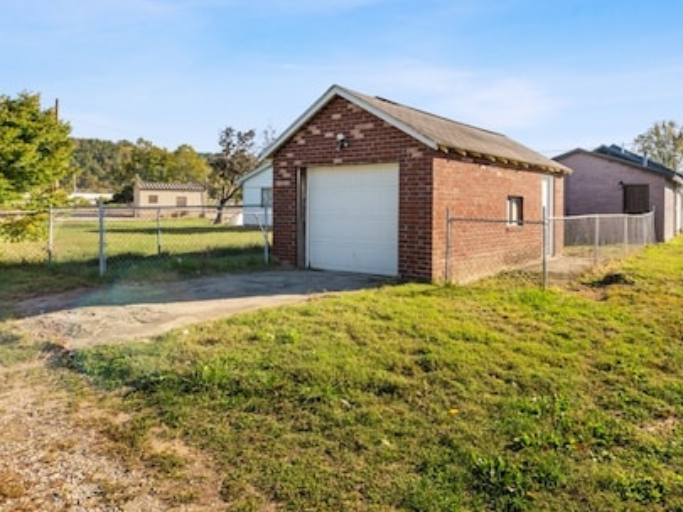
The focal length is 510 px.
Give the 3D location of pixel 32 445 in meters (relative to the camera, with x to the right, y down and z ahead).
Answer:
(-2.30, 1.42, 4.48)

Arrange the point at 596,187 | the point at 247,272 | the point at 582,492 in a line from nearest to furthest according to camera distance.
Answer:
the point at 582,492
the point at 247,272
the point at 596,187

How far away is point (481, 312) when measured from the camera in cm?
748

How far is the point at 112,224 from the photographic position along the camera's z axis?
34.6 metres

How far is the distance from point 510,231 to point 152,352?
8.96 metres

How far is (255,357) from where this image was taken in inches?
225

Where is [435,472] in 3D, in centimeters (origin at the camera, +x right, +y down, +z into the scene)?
(68, 148, 363)

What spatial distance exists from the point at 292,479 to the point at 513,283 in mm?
7189

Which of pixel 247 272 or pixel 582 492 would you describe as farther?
pixel 247 272

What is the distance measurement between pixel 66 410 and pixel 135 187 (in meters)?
49.8

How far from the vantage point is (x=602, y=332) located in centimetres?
633

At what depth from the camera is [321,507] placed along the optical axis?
11.0 ft

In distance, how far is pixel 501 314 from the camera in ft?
24.1

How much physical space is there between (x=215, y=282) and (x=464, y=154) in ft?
18.5

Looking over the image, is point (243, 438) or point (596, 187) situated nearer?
point (243, 438)

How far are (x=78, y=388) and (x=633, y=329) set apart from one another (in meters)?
6.46

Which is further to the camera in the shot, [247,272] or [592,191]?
[592,191]

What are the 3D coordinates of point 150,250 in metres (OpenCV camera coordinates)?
(-5.56, -0.27, 16.39)

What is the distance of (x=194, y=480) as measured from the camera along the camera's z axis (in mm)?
3798

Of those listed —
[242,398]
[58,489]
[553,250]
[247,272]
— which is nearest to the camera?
[58,489]

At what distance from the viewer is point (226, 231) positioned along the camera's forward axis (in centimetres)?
2632

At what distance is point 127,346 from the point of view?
252 inches

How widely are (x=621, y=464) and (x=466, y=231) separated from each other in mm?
7267
